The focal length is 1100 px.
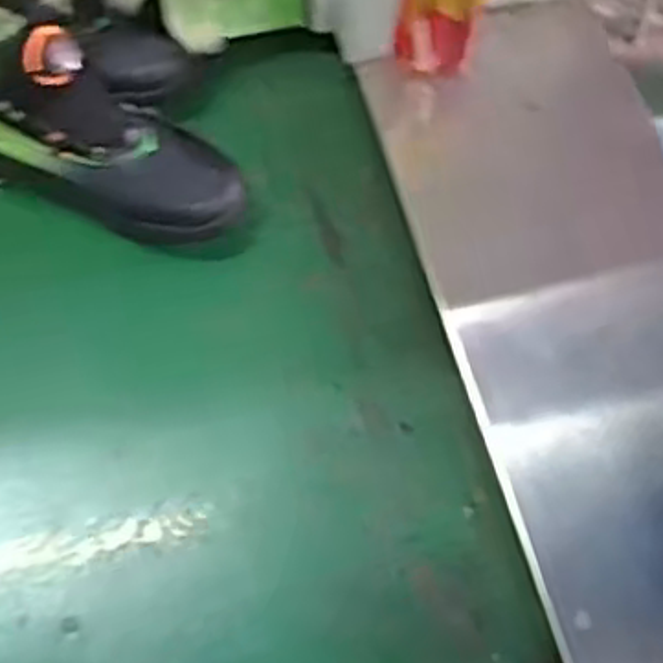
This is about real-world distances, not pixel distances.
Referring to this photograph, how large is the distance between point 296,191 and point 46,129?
203mm

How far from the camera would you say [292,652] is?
72.1 centimetres

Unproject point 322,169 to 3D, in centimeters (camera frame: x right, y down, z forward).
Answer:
(-0.7, -13.3, 90.0)

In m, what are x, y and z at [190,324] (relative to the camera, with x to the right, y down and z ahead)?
(-0.109, -0.006, 0.848)

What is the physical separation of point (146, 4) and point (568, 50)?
0.364 m

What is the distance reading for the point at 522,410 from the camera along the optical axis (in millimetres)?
782

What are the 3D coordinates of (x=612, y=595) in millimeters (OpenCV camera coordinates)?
(184, 173, 718)

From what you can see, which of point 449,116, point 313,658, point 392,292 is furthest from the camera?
point 449,116

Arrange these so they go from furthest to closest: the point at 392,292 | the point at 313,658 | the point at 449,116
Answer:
the point at 449,116 → the point at 392,292 → the point at 313,658

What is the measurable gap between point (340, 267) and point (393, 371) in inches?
3.65

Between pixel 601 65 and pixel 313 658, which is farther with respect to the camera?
pixel 601 65

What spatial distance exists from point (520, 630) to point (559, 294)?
0.249 m

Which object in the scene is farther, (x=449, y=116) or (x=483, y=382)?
(x=449, y=116)

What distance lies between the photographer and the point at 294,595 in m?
0.740

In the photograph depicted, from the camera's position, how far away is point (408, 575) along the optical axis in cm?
74.8

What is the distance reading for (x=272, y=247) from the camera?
33.69 inches

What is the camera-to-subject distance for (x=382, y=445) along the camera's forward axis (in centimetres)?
78.0

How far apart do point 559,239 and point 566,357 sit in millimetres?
114

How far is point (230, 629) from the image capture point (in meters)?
0.723

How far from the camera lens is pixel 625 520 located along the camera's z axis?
746 millimetres

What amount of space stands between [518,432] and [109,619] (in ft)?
1.002

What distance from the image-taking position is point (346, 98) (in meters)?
0.940

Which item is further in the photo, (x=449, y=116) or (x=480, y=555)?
(x=449, y=116)
